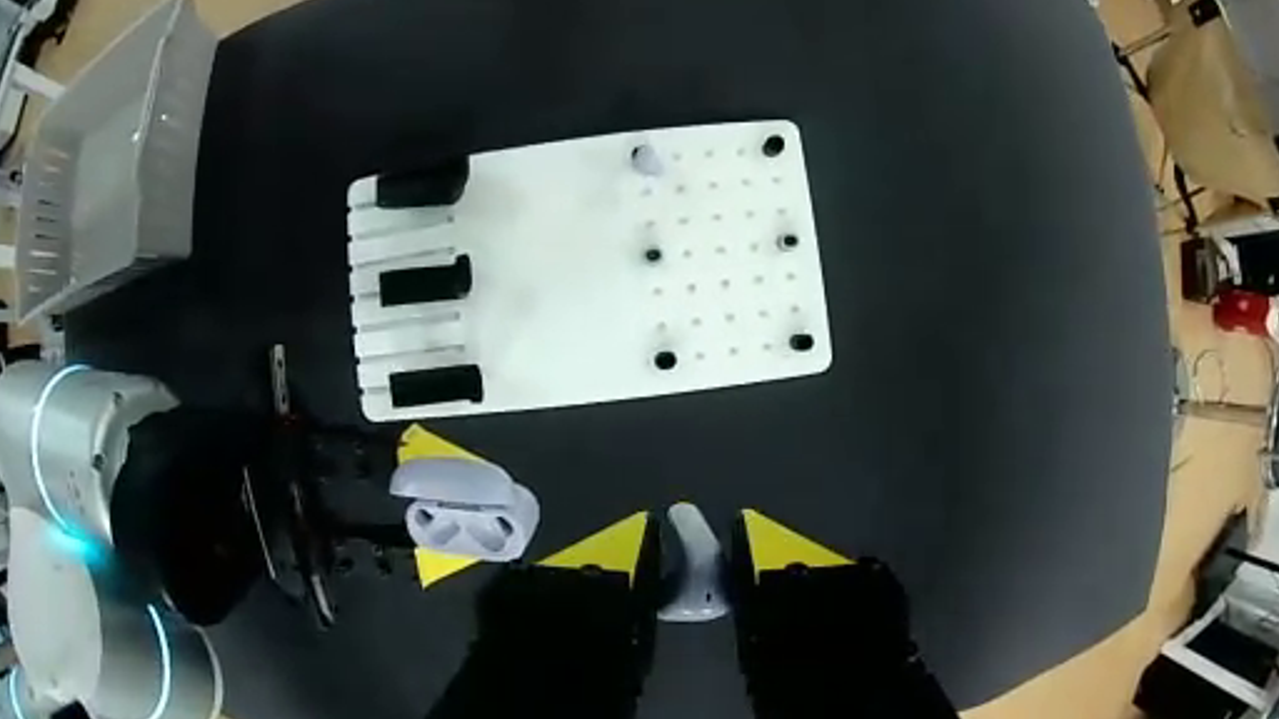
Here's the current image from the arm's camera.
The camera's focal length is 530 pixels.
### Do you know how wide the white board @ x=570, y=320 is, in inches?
approx. 6.1 in

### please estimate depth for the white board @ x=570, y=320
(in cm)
approx. 29.7 cm

